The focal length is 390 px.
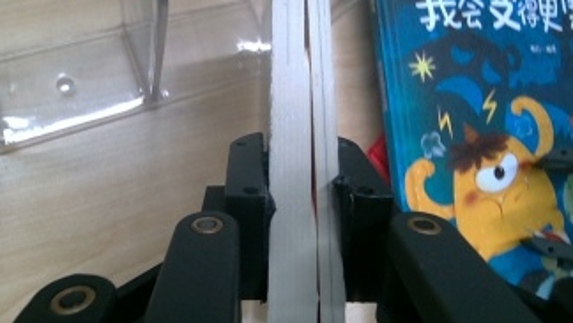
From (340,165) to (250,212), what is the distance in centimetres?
2.7

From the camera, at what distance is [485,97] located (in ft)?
0.822

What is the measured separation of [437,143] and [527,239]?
0.087 meters

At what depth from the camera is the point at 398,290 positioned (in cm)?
7.6

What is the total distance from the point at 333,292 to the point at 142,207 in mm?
146

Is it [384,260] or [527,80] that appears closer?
[384,260]

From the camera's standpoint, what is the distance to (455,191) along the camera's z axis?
23.7 cm

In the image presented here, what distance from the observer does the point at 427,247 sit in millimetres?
70

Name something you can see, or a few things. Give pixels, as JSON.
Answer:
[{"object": "clear acrylic rack", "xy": [57, 82]}]

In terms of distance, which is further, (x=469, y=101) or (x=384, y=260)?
(x=469, y=101)

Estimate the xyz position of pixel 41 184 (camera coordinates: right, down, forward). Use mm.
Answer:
(-125, 12, 185)

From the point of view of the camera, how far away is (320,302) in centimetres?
8.4

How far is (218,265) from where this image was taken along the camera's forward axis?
63mm

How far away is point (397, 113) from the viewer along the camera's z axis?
0.228 metres

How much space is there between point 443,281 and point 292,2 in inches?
3.13

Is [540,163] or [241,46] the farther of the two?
[540,163]

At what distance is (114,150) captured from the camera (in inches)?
7.82

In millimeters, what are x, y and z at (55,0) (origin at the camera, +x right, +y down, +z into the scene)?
(-123, -86, 194)
